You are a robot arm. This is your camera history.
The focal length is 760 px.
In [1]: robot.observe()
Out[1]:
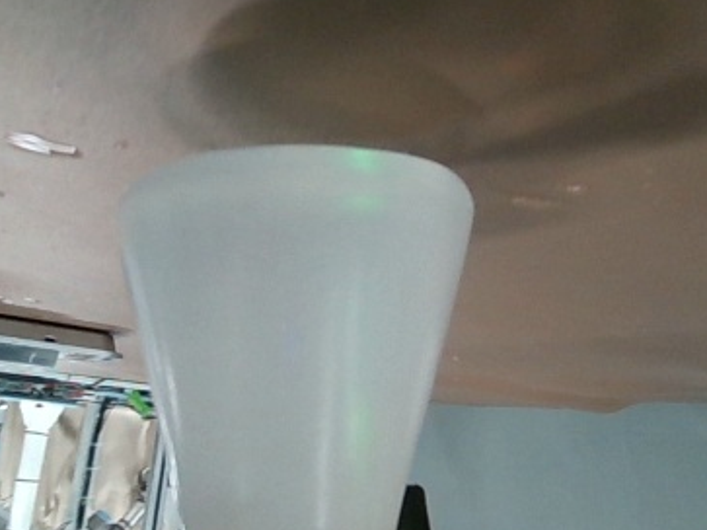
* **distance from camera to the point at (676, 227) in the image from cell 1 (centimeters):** 20.2
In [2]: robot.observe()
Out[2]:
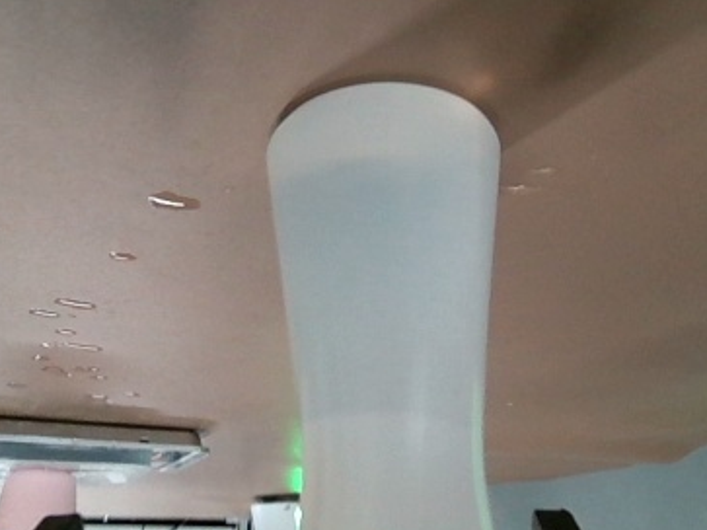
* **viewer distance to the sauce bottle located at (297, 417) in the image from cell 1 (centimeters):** 12.4
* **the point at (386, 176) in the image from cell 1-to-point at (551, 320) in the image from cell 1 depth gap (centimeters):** 23.7
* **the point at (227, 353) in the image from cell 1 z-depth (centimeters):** 12.6
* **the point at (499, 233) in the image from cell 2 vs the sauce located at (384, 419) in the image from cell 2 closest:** sauce located at (384, 419) in the image from cell 2
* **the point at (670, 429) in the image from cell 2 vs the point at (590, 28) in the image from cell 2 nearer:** point at (590, 28) in the image from cell 2
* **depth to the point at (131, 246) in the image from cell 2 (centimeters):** 30.9
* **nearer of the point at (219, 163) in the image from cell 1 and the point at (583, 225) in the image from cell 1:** point at (219, 163) in the image from cell 1
